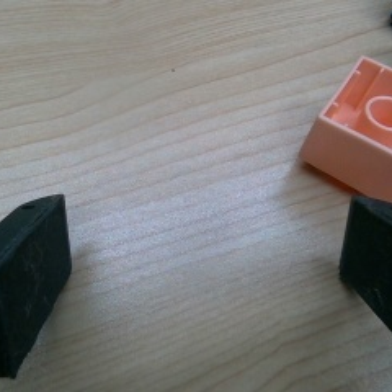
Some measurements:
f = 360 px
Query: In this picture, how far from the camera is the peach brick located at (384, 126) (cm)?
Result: 10
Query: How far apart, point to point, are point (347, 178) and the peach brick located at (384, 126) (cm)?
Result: 2
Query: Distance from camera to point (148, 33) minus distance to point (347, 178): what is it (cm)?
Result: 4
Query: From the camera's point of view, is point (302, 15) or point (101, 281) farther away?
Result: point (302, 15)
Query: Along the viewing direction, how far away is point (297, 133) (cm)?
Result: 13
